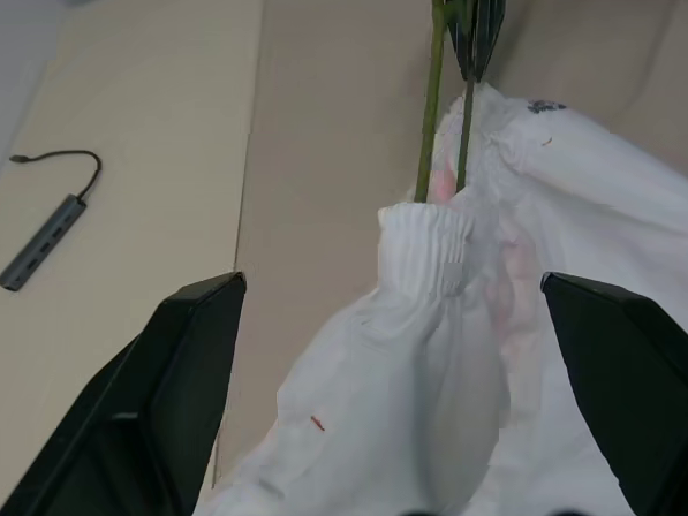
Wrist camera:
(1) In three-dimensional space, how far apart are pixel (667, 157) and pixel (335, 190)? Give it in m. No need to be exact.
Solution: roughly 0.22 meters
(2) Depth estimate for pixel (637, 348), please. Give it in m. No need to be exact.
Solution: Depth: 0.07 meters.
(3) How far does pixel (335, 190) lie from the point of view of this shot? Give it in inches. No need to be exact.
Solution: About 14 inches.
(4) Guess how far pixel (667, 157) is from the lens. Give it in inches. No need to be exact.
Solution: Somewhere near 10 inches.
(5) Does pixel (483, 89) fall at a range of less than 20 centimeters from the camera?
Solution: no
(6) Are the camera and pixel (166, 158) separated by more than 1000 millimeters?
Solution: no
